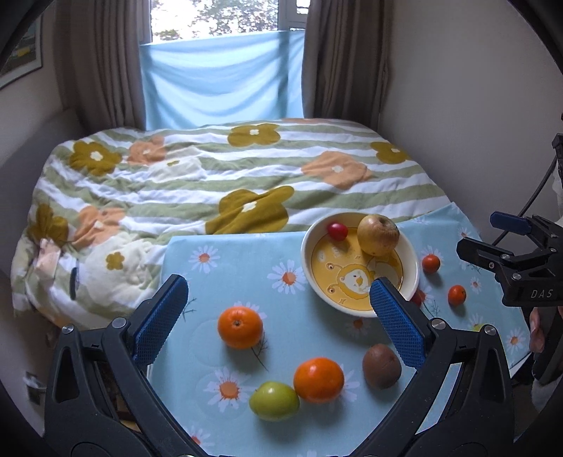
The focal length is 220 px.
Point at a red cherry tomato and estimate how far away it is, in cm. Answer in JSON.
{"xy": [337, 231], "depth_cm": 35.7}
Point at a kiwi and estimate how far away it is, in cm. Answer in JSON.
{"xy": [382, 366], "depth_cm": 19.3}
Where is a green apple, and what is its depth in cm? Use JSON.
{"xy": [274, 401], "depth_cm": 16.0}
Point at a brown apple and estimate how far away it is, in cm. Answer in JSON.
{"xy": [378, 234], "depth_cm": 30.3}
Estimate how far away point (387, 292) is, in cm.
9.0
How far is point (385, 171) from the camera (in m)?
0.856
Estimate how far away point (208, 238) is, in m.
0.374
